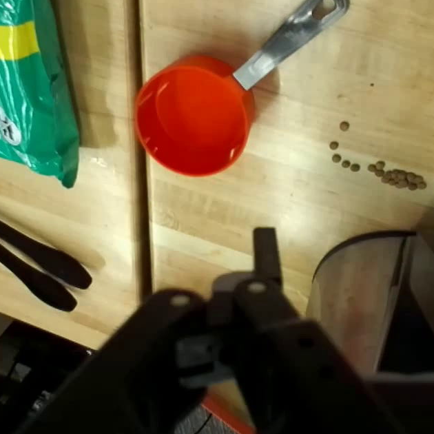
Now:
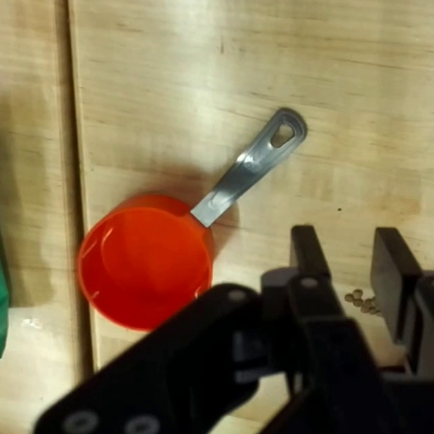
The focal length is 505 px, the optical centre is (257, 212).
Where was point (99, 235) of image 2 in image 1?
[153, 89]
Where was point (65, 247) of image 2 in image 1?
[126, 98]
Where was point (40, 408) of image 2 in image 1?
[105, 233]
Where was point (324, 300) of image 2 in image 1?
on the gripper
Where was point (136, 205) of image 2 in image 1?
[186, 64]
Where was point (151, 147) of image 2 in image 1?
[203, 9]
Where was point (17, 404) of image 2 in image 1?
[87, 228]
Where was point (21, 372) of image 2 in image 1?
[89, 202]
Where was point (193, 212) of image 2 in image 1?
[235, 75]
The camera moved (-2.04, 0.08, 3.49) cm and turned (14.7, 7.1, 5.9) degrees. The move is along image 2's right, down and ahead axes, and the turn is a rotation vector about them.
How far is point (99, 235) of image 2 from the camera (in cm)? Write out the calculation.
Match in image 1: (153, 89)
Lens distortion: small
Corrected for the turn = (153, 89) rotated by (-14.7, -7.1, -5.9) degrees = (84, 234)
Disparity in x = 84 - 99 = -15 px
Pixels from centre = 84 - 257 = -173 px
Depth = (focal length * move right - pixels from centre * move ahead) / disparity = (505 * (-2.04) - (-173) * 3.49) / (-15) = (-1030.2 - (-603.77)) / (-15) = -426.43 / (-15) = 28.4 cm
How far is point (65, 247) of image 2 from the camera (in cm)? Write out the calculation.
Match in image 1: (126, 98)
Lens distortion: small
Corrected for the turn = (126, 98) rotated by (-14.7, -7.1, -5.9) degrees = (55, 245)
Disparity in x = 55 - 65 = -10 px
Pixels from centre = 55 - 257 = -202 px
Depth = (focal length * move right - pixels from centre * move ahead) / disparity = (505 * (-2.04) - (-202) * 3.49) / (-10) = (-1030.2 - (-704.98)) / (-10) = -325.22 / (-10) = 32.5 cm
